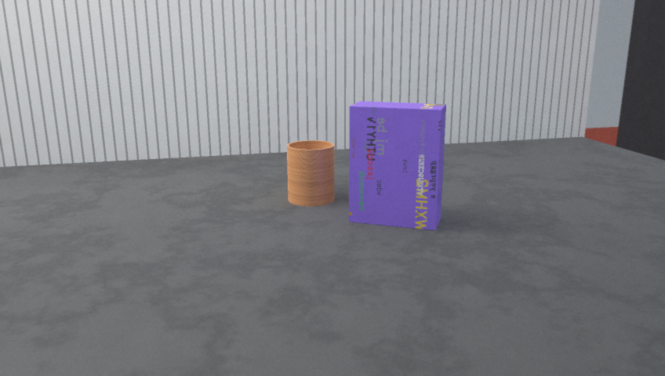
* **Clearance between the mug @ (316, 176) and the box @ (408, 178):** 2.3 inches
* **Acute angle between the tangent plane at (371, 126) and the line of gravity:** 0 deg
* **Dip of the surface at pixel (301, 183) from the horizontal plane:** 90 deg
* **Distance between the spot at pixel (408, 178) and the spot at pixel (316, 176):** 6.5 inches
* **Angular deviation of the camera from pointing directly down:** 74 deg
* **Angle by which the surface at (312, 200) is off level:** 90 deg
